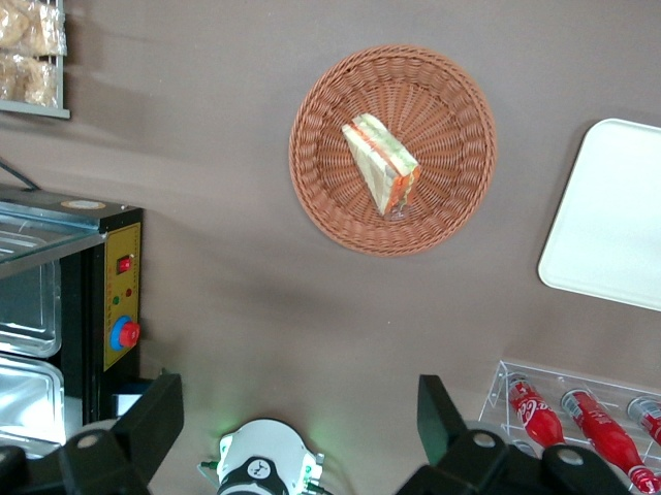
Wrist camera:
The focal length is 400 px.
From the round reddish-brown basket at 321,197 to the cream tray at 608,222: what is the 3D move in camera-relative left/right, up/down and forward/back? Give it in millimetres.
right: 441, down: 39, back: 11

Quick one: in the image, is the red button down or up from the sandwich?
down

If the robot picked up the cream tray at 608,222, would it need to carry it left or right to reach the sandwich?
left

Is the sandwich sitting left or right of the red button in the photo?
right

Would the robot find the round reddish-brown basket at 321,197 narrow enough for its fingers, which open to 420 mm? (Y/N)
Y

